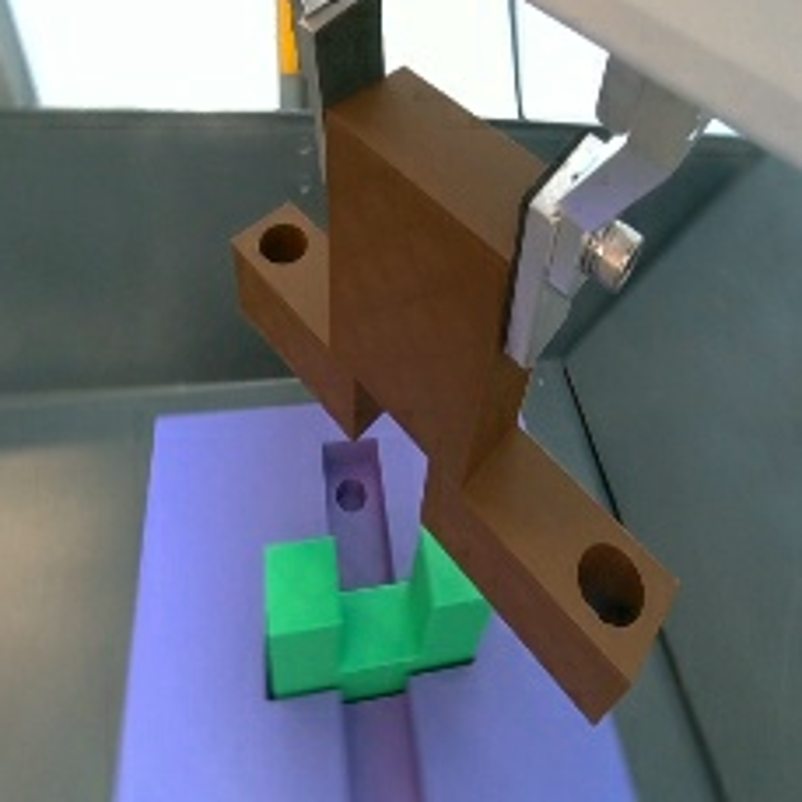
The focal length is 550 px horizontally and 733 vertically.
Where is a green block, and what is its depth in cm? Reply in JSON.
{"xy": [302, 614], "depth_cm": 22.3}
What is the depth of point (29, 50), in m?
0.362
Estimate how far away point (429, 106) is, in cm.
14.5
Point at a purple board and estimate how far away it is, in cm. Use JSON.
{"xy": [201, 723], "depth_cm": 24.7}
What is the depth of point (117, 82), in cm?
38.0
